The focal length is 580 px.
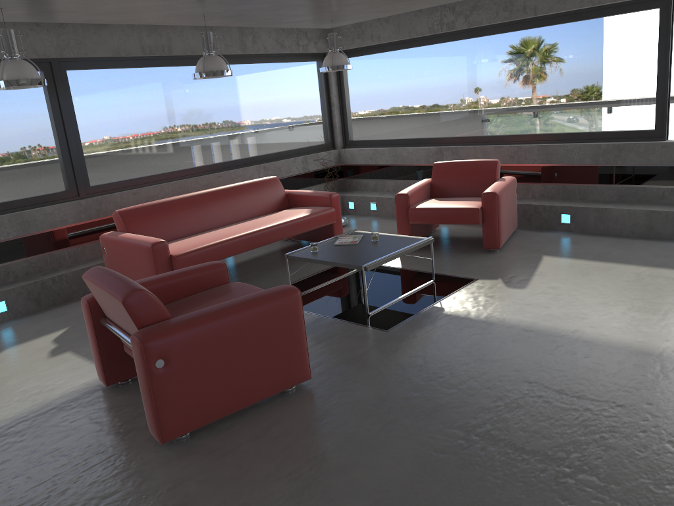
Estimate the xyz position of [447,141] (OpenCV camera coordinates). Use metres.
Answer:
(1.55, -1.56, 8.20)

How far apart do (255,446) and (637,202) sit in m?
5.38

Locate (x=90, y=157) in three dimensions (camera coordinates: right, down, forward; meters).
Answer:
(-2.78, -1.07, 6.59)

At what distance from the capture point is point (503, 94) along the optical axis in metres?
7.53

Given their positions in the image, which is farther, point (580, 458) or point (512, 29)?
point (512, 29)

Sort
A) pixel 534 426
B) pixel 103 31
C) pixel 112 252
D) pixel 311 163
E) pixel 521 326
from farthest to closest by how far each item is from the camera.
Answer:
1. pixel 311 163
2. pixel 103 31
3. pixel 112 252
4. pixel 521 326
5. pixel 534 426

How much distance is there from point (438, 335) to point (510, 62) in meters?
4.51

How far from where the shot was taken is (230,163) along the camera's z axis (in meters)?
7.96

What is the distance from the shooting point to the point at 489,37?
24.5 ft

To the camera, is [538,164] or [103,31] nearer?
[103,31]

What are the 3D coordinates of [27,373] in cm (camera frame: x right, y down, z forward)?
(-233, 91, 440)

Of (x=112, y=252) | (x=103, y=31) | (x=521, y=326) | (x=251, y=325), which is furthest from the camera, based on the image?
(x=103, y=31)

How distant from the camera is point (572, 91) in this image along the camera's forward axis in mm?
6957

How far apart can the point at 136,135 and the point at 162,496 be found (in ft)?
16.8

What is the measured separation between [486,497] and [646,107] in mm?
5478

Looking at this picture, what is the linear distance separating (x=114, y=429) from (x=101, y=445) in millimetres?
164

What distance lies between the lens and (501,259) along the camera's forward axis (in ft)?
19.7

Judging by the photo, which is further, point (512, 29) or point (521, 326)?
point (512, 29)

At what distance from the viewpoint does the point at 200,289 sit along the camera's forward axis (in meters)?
4.27

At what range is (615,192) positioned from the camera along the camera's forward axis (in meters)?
6.74

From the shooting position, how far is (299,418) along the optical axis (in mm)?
3401

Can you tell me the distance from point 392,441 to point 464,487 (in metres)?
0.51

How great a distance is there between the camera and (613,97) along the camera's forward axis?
6.67 m
